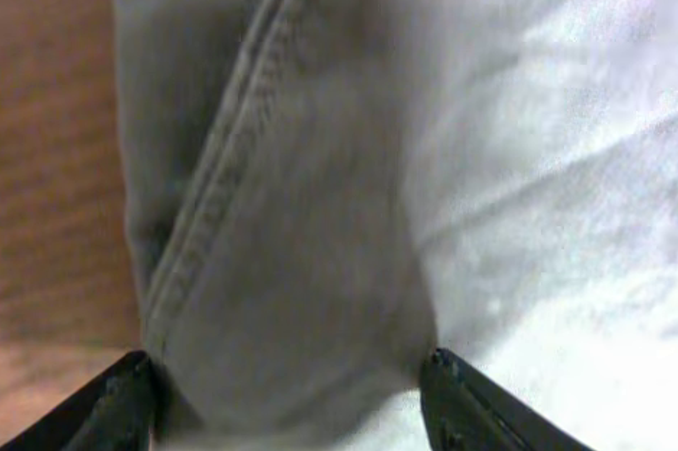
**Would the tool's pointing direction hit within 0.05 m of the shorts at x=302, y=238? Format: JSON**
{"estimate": true}

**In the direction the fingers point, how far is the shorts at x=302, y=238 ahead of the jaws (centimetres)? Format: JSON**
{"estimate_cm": 1.9}

